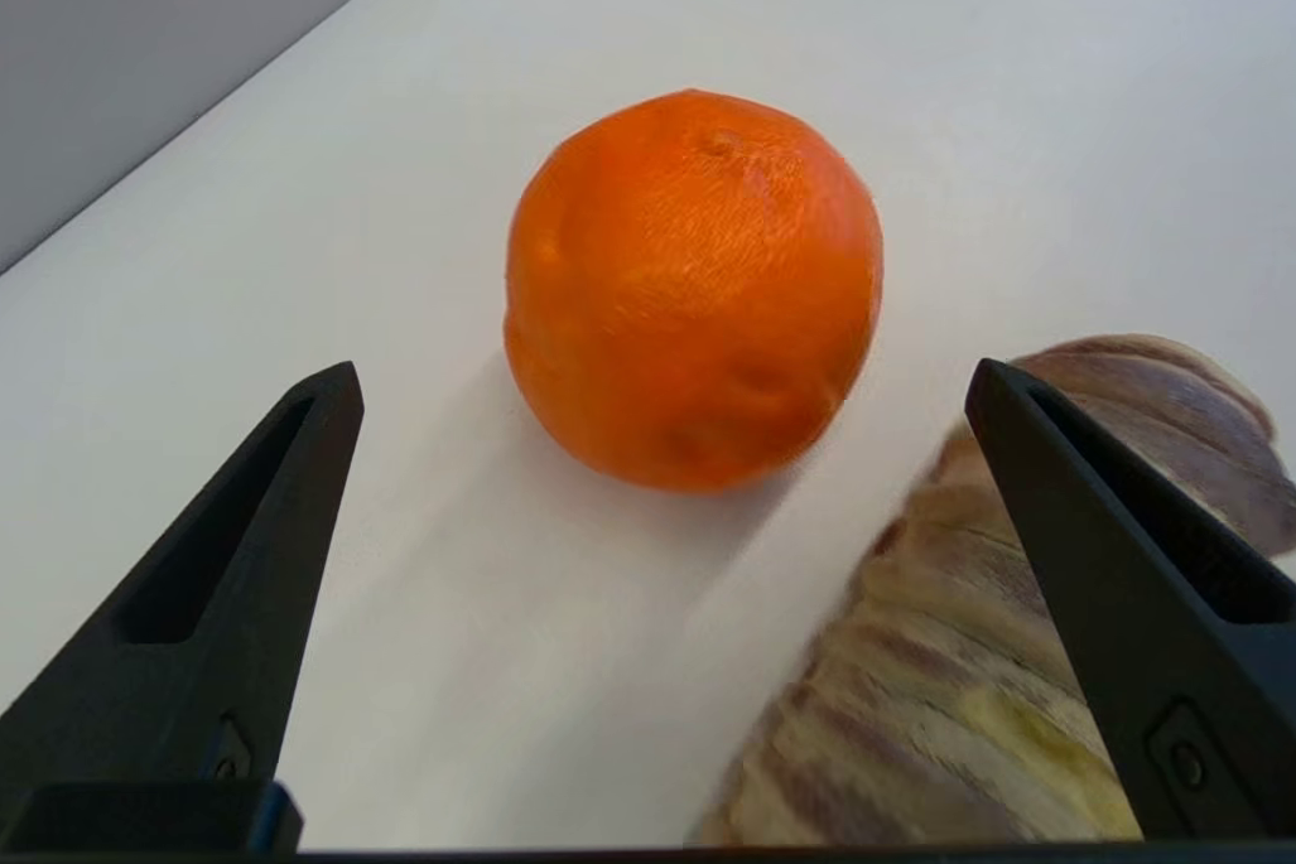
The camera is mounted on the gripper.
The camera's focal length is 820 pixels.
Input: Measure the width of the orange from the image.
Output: The span of the orange from edge to edge is 68 millimetres.
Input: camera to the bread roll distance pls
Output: The depth of the bread roll is 142 millimetres.
